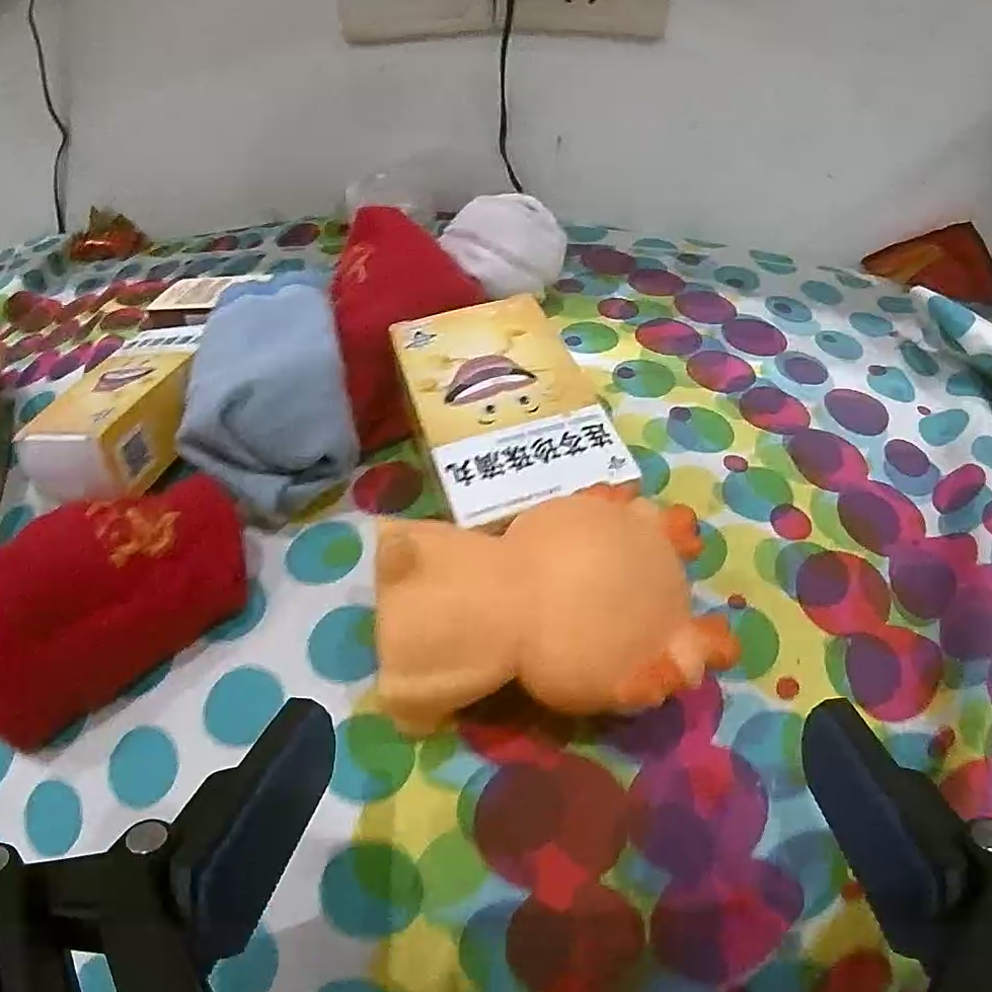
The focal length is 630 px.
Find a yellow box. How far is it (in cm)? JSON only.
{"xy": [510, 411], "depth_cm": 16.9}
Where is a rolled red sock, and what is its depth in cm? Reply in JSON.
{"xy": [84, 601], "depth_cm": 12.8}
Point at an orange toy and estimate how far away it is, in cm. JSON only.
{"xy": [540, 614], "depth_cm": 12.2}
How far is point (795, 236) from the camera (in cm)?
30.6
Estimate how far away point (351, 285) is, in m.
0.203
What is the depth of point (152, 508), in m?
0.147
